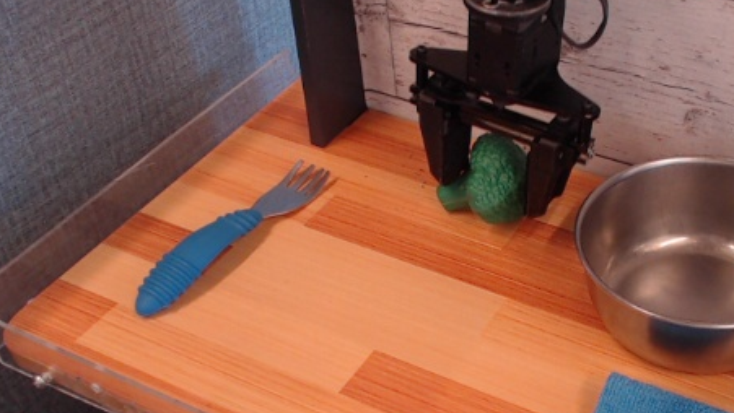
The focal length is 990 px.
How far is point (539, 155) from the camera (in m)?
0.48
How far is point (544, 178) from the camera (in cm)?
48.3
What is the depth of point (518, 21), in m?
0.43
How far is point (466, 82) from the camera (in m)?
0.47
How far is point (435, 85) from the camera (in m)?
0.49
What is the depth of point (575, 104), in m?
0.47
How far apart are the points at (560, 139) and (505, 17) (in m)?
0.07
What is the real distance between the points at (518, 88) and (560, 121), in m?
0.03
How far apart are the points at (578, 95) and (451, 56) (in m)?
0.07
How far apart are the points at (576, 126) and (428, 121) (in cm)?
7.6
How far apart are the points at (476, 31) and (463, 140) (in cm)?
8.4
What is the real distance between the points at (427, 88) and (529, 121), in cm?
5.5
